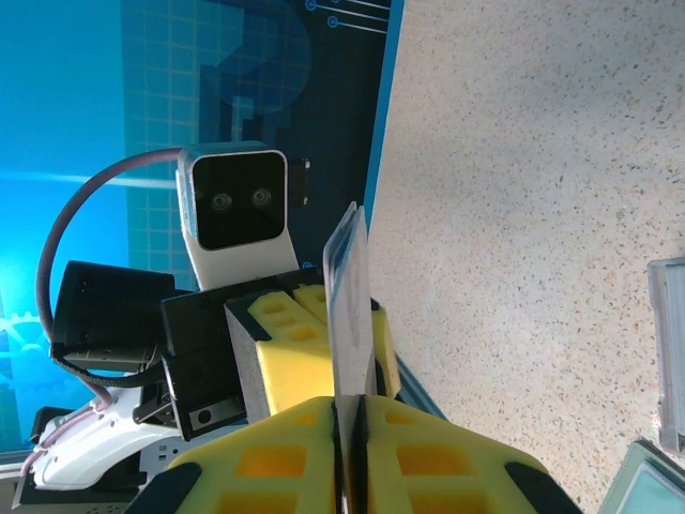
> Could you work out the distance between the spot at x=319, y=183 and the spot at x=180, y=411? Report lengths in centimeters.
approximately 63.2 cm
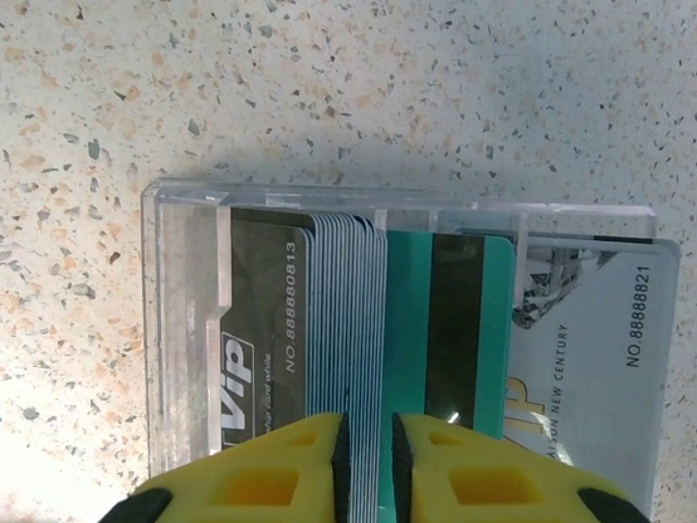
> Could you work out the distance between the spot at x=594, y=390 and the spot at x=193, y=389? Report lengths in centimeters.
approximately 11.0 cm
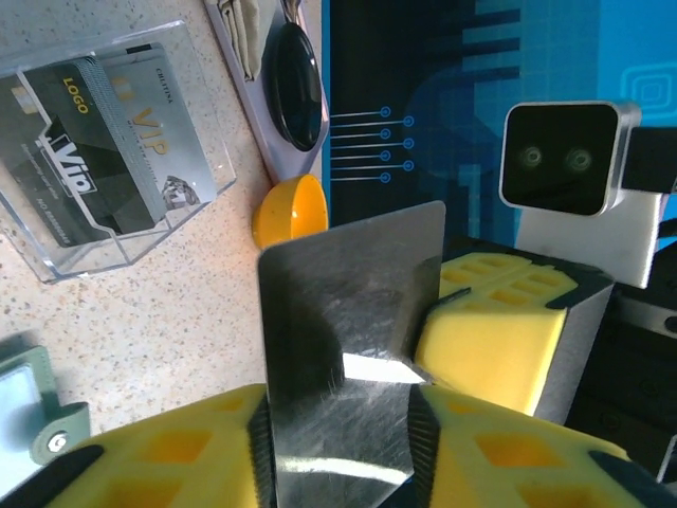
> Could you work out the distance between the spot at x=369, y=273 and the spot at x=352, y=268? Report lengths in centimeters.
approximately 0.6 cm
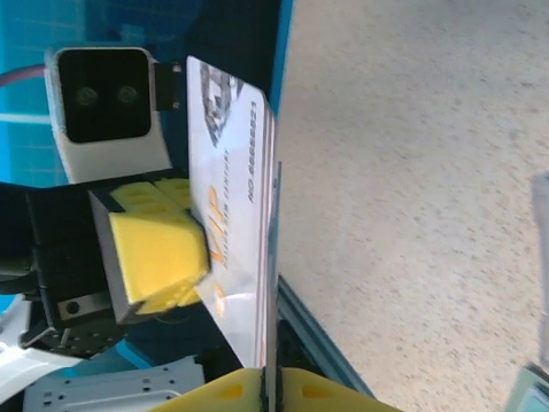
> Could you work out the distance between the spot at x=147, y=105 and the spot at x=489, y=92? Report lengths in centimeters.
approximately 25.1 cm
